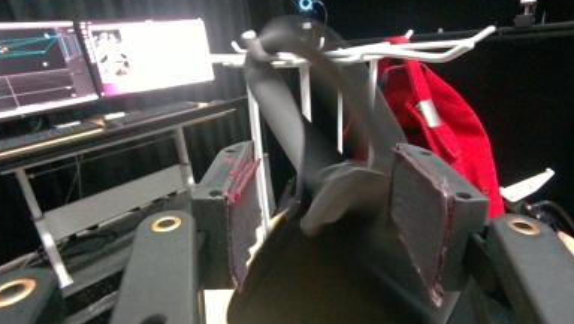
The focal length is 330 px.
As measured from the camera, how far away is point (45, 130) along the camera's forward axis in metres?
1.41

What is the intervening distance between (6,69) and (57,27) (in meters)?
0.27

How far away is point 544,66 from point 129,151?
6.988 ft

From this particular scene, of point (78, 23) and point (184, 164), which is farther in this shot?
point (184, 164)

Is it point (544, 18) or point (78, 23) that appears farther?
point (78, 23)

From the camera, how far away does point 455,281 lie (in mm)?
79

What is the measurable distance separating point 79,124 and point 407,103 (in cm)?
157.5

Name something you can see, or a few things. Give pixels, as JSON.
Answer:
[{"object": "black cap", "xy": [307, 151]}, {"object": "red cap", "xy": [440, 114]}]

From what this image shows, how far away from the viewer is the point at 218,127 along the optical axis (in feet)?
8.65

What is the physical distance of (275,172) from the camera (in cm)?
185.0

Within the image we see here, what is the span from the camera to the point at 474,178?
291 millimetres

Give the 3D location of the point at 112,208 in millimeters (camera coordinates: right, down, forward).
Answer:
(-911, 242, 1717)

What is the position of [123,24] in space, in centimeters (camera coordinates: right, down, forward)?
(-79.1, -66.6, 157.4)

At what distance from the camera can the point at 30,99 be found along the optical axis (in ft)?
4.43

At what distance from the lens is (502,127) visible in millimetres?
1212

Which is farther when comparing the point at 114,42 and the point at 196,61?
the point at 196,61

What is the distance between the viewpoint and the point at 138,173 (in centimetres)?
213.0

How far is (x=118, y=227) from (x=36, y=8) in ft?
4.32
